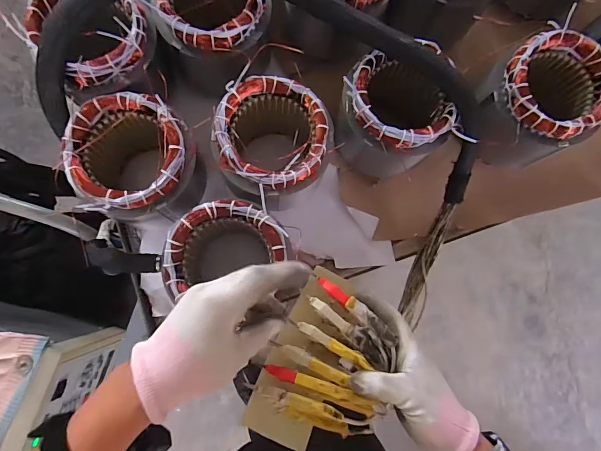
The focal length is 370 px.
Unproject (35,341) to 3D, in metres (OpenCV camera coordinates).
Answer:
(-0.345, 0.150, 0.477)

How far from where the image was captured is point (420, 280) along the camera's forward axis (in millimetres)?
575

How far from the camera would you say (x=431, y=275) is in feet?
4.83

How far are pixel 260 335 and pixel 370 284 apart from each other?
1.08 m

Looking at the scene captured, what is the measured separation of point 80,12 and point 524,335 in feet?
5.64

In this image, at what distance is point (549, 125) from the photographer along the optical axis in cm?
50.3

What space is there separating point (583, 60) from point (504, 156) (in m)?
0.15

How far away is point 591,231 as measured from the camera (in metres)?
1.58

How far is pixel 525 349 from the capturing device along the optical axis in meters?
1.50

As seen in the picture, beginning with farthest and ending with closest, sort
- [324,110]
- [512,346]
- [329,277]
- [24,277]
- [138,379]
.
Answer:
[512,346] → [24,277] → [324,110] → [329,277] → [138,379]

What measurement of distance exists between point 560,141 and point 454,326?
1.10m

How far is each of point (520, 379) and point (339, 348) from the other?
1.44 m

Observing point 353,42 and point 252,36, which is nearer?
point 252,36

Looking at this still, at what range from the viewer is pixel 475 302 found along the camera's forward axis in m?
1.53

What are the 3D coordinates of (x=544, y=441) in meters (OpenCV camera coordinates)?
(0.951, 0.843, 1.485)

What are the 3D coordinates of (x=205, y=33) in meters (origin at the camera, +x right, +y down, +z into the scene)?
(-0.121, -0.244, 0.473)

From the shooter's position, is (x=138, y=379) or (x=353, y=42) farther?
(x=353, y=42)

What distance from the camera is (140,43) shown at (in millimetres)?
471

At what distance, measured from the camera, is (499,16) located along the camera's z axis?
687mm

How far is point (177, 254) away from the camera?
1.424ft

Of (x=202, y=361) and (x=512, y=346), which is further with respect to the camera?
(x=512, y=346)

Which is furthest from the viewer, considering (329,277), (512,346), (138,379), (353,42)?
(512,346)

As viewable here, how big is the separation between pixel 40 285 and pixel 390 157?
0.66 m
